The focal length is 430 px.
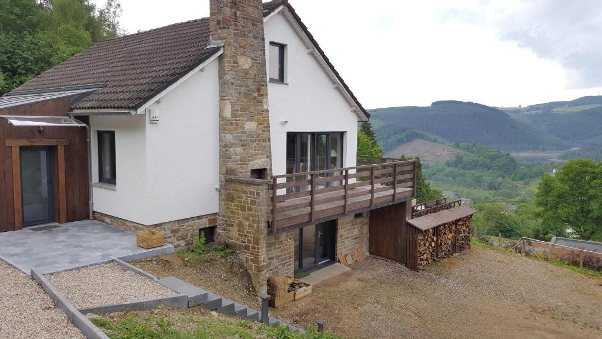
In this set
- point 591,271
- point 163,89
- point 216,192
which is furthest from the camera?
point 591,271

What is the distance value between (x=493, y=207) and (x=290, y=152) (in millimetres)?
58290

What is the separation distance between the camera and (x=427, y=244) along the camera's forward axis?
15.6 m

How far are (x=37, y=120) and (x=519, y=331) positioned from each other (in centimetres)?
1305

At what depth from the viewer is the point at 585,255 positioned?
63.0ft

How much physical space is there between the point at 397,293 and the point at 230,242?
5.22 metres

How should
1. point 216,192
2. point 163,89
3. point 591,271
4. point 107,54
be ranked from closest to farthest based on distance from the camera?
1. point 163,89
2. point 216,192
3. point 107,54
4. point 591,271

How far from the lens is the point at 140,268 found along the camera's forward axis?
863cm

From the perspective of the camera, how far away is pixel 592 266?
19031 mm

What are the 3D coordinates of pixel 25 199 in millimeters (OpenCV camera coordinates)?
(-6934, 762, 10820)

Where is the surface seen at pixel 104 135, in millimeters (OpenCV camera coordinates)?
(-5229, -915, 11430)

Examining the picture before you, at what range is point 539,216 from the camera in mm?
38219

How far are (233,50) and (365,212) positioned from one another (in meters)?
8.13

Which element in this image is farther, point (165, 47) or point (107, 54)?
point (107, 54)

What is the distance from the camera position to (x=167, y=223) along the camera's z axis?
1041cm

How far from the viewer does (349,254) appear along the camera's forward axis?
50.6ft

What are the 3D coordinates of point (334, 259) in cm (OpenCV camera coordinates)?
(115, 311, 1491)

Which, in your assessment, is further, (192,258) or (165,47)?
(165,47)

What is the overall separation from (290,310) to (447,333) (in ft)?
12.6

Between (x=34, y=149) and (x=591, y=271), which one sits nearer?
(x=34, y=149)

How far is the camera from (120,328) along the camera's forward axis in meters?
5.60

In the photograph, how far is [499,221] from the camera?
5319cm

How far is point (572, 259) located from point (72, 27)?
98.5ft
